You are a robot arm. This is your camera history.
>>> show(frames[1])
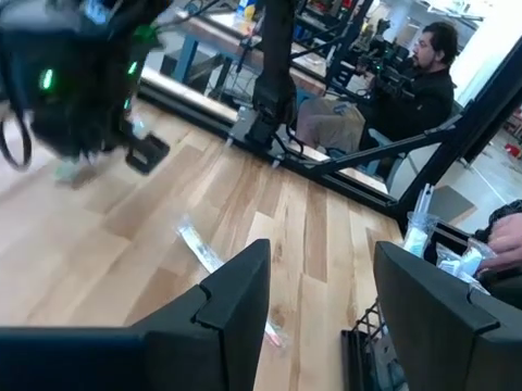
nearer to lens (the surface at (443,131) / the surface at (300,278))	surface at (300,278)
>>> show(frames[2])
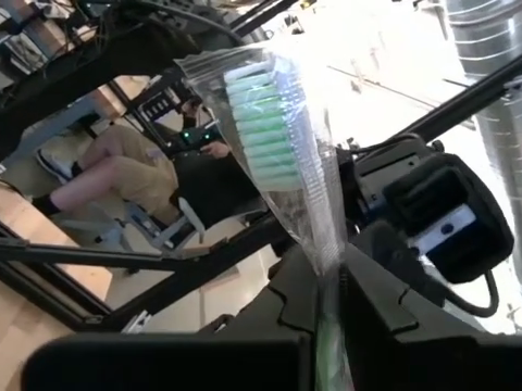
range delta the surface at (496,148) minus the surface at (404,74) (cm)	-93.1
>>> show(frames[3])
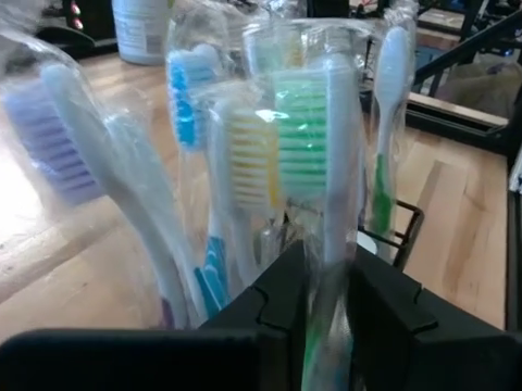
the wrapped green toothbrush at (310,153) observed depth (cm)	8.1
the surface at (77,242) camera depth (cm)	30.1
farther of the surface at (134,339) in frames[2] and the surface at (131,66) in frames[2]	surface at (131,66) in frames[2]
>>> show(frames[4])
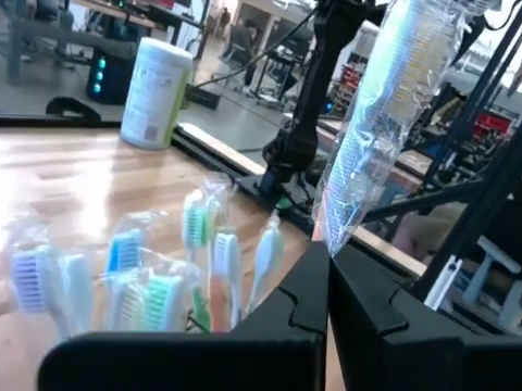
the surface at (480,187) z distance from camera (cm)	52.0
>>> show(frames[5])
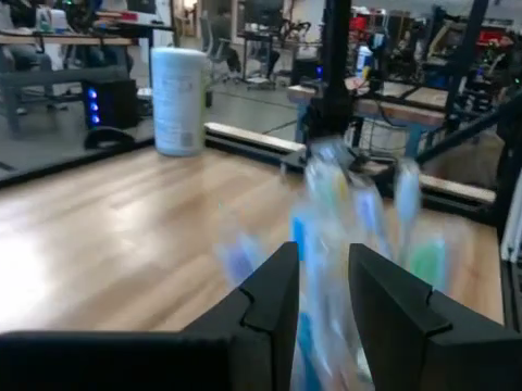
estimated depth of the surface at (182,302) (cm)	39.1
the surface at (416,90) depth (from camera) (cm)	196.7
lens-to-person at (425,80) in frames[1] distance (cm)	197.0
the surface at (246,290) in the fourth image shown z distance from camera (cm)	48.7
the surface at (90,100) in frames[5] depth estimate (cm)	364.6
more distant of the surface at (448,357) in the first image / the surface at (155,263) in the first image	surface at (155,263) in the first image
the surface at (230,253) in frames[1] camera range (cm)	48.8
